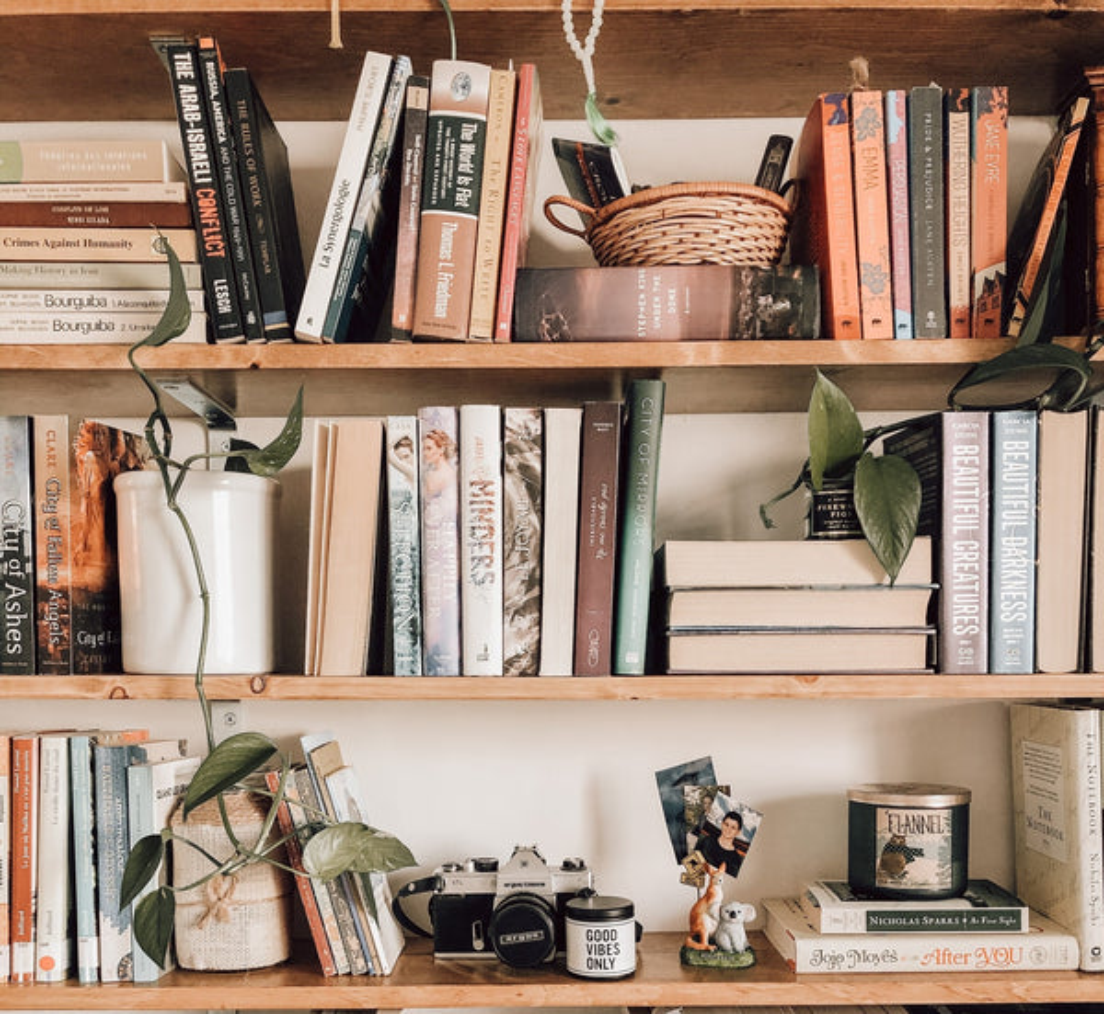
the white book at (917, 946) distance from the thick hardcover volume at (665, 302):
1.8 feet.
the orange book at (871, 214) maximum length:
0.6 feet.
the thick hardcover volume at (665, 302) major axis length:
0.8 feet.
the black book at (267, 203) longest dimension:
0.7 feet.
